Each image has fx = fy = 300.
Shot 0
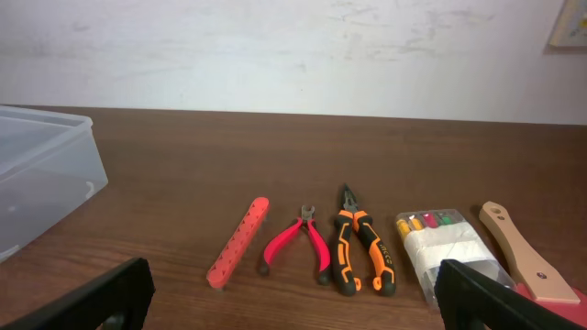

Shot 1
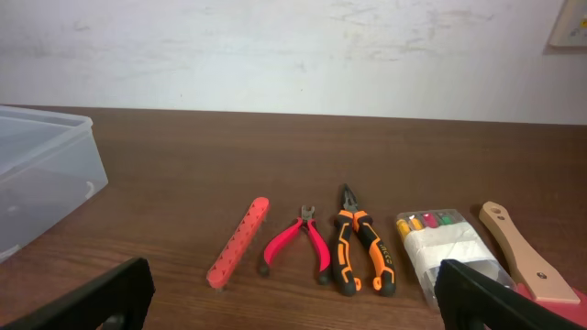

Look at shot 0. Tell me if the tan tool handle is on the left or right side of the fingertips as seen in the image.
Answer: right
